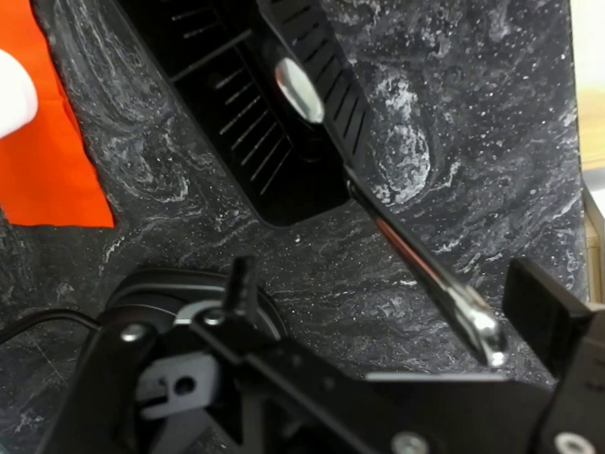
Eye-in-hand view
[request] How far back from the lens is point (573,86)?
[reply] It's about 28.0 cm away.
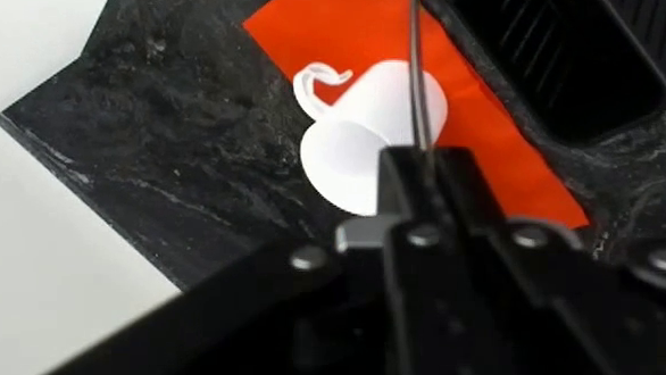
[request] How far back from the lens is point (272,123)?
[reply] It's about 63.8 cm away.
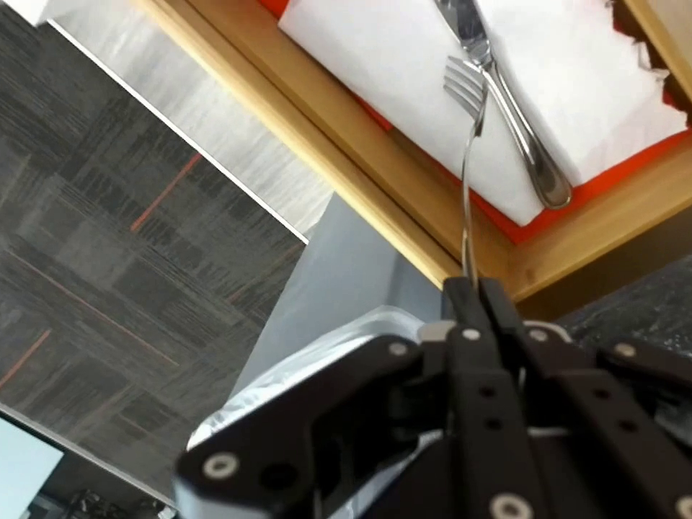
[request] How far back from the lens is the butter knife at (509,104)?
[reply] It's about 31.6 cm away.
